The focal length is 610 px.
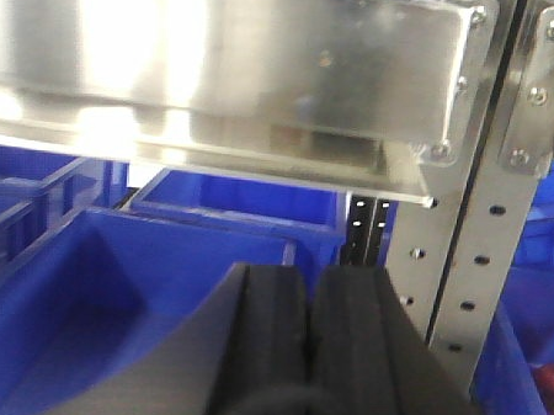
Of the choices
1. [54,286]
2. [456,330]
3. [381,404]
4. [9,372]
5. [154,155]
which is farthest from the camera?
[54,286]

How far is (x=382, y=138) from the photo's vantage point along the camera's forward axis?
12.33 inches

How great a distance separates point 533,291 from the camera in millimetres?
914

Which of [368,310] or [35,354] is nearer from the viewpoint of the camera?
[368,310]

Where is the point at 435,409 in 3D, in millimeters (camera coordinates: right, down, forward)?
(20, 26, 78)

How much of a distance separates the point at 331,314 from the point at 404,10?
22.4cm

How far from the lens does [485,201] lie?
476 millimetres

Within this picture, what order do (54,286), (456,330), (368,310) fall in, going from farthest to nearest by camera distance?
(54,286) → (456,330) → (368,310)

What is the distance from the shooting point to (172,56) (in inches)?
12.02

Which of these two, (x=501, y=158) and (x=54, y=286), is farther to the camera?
(x=54, y=286)

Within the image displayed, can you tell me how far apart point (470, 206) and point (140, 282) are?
615mm

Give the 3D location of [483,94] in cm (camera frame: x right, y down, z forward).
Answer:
(14.9, -8.2, 43.1)

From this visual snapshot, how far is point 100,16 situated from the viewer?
0.298 m

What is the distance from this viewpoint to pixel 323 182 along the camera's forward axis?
0.327 metres

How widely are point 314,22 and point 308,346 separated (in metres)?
0.228

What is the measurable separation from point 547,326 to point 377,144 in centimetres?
72.0

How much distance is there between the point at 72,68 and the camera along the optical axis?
12.20 inches

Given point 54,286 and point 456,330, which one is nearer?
point 456,330

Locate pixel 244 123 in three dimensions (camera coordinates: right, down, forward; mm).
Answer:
(-18, -46, 334)

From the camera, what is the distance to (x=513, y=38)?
414 millimetres

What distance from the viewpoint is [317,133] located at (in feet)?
1.103

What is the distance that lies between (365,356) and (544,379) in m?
0.943

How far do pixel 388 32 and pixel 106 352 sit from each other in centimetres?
71.5
